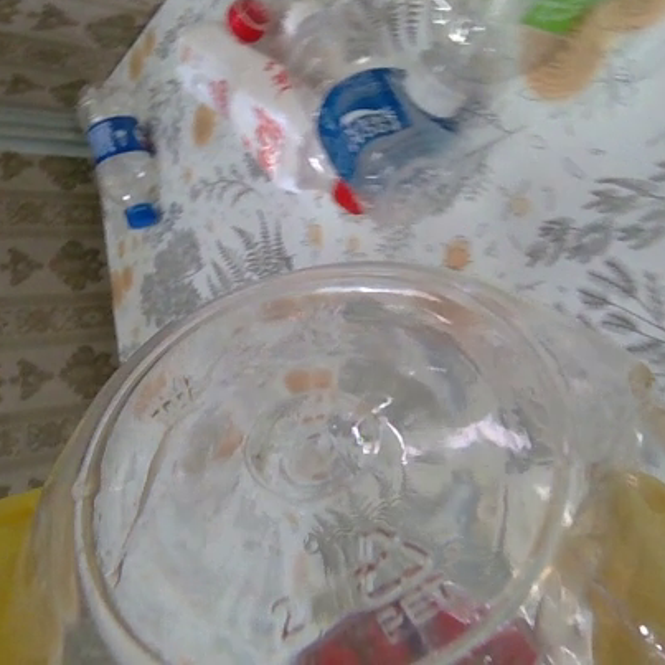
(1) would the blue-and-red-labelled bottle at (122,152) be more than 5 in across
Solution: No.
